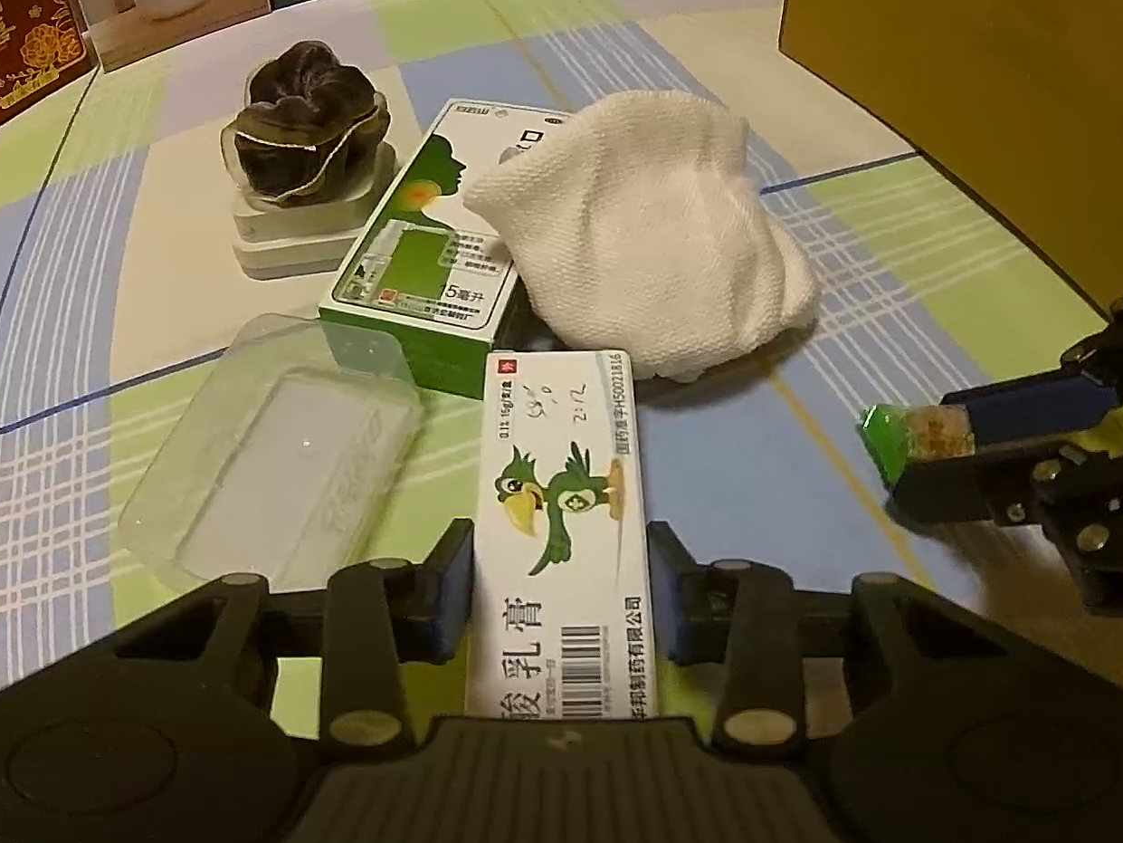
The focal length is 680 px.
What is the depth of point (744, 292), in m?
0.181
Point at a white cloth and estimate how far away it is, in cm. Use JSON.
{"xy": [633, 223], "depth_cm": 17.6}
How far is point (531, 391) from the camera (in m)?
0.167
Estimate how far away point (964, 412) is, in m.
0.162
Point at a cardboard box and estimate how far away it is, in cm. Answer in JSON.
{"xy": [563, 595], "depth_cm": 13.4}
